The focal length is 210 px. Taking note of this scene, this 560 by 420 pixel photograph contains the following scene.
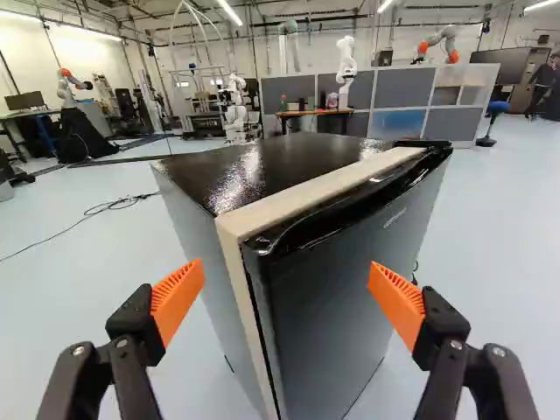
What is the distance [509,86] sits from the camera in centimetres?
589.4

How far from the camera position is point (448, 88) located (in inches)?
122.21

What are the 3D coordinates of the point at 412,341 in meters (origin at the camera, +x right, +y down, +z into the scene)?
(0.072, 0.071, 0.120)

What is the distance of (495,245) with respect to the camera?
136.5 centimetres

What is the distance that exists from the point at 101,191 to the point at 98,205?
0.541m

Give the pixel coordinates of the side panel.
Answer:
[200, 238]

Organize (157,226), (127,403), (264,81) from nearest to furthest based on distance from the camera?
(127,403) → (157,226) → (264,81)

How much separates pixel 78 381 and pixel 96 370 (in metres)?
0.015

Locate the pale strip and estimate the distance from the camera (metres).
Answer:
[314,190], 0.266 metres

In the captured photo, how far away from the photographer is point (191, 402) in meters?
0.716

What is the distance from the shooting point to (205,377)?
78.4 centimetres

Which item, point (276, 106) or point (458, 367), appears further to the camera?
point (276, 106)

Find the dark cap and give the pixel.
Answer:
(423, 142)

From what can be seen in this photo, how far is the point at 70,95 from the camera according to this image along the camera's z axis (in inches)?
164.69

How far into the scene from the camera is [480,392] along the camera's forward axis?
0.099 meters

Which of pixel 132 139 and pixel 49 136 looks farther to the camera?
pixel 132 139

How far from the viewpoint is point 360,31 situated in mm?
6201

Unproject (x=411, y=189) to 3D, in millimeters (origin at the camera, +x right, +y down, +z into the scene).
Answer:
(195, -47, 328)

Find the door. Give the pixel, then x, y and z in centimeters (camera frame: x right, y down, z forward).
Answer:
(341, 297), at (7.8, 11.5, 30.3)

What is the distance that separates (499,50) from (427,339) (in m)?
9.430

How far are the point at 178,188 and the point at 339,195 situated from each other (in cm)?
23.2
